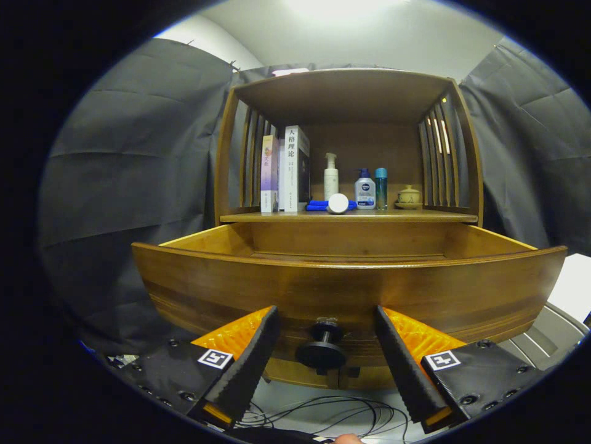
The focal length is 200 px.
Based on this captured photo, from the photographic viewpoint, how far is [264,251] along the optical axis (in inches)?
20.15

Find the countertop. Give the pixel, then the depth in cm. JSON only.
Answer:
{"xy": [347, 217], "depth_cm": 34.8}

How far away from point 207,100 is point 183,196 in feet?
2.33

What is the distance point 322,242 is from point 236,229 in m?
0.20

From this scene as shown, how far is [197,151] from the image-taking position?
0.90 m

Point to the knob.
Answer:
(321, 346)

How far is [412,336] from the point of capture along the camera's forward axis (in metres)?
0.08

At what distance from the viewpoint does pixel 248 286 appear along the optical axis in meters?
0.16

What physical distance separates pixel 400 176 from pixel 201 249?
641mm

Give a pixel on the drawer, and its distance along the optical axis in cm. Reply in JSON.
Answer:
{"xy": [347, 290], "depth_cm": 13.4}

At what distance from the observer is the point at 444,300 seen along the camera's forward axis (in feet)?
0.38

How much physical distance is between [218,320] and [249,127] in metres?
0.54

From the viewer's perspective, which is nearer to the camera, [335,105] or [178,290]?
[178,290]

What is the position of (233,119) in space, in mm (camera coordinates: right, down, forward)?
(-169, -290, 427)

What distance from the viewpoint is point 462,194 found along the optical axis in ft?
1.21

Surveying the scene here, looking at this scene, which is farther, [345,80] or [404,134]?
[404,134]

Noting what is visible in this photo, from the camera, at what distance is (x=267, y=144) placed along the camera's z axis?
0.51 meters

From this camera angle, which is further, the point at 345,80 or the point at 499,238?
the point at 345,80

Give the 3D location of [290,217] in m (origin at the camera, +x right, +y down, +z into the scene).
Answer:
(-0.009, -0.009, 0.382)

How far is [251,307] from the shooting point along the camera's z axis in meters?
0.16
